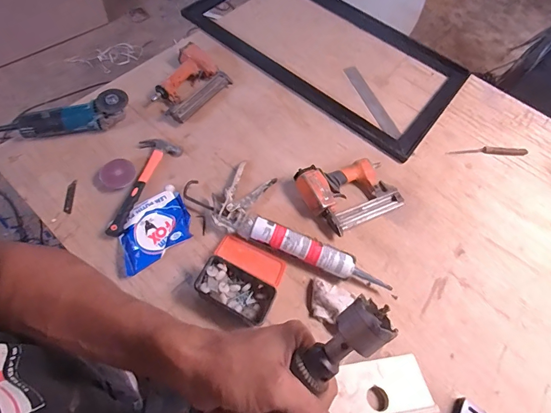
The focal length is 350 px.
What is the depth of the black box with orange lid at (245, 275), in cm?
71.0
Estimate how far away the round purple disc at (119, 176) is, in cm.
82.3
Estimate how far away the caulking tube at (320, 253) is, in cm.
74.2
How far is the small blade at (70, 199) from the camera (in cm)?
80.1
